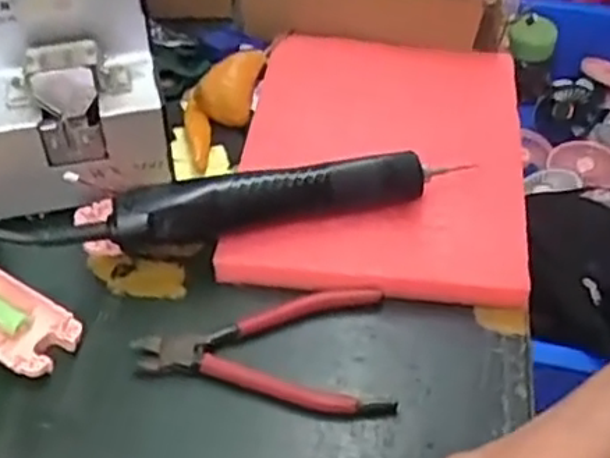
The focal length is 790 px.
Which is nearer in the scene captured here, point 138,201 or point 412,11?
point 138,201

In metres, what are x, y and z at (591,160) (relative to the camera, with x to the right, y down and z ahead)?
(0.334, -0.080, 0.920)

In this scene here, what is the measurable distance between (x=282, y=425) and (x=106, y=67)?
10.11 inches

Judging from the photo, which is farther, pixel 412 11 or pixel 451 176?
pixel 412 11

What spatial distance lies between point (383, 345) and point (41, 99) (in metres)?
0.256

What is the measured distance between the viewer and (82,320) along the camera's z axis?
468 mm

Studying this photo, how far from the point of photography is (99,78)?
0.493m

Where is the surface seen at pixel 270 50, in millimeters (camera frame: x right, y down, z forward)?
(-28, -148, 652)

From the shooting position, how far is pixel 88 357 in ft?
1.508

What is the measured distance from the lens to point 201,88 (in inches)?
22.77

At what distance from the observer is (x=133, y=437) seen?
438 millimetres

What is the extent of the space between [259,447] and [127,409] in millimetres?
77

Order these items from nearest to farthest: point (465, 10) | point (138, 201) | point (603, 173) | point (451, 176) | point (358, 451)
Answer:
point (358, 451)
point (138, 201)
point (451, 176)
point (465, 10)
point (603, 173)

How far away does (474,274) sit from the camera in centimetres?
48.4

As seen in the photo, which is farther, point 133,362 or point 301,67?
point 301,67

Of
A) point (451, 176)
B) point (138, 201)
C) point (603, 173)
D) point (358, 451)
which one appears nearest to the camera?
point (358, 451)

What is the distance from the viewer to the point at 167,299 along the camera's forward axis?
49.7 centimetres

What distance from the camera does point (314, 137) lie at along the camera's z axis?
2.332ft

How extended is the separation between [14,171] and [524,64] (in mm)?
705

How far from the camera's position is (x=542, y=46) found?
0.992m

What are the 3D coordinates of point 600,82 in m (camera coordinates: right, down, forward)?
(0.373, -0.185, 0.993)

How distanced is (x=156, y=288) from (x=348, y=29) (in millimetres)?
288

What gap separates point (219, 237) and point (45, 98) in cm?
13.6
